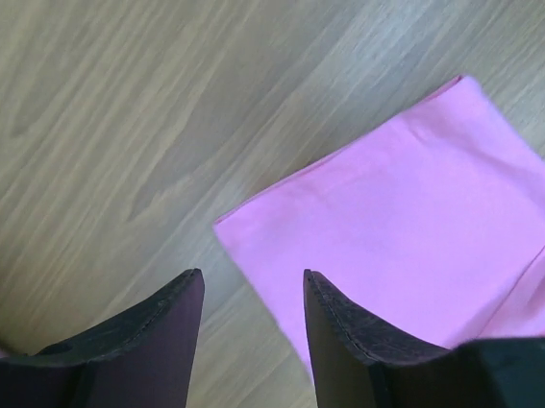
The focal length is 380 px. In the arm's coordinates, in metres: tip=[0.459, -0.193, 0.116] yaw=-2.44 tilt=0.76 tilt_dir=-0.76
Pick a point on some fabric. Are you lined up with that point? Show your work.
Fabric: at (435, 220)
Where the gripper would land, going straight down: (274, 240)
Gap right in the picture: about 0.100 m
Gap up in the picture: about 0.013 m
Picture right, in the arm's axes = (cos(yaw), sin(yaw)) = (cos(-2.44), sin(-2.44)) = (-0.764, -0.645)
Picture up, in the arm's axes = (-sin(yaw), cos(yaw)) = (0.645, -0.764)
Move = gap right * picture right + gap up * picture up = 0.100 * (-0.764, -0.645) + 0.013 * (0.645, -0.764) = (-0.068, -0.074) m
Target = tip + move = (0.459, -0.193) + (-0.068, -0.074) = (0.391, -0.267) m
Length of the move = sqrt((-0.068)^2 + (-0.074)^2) = 0.100 m
Lined up (within 0.02 m)? 0.100 >= 0.02, so no
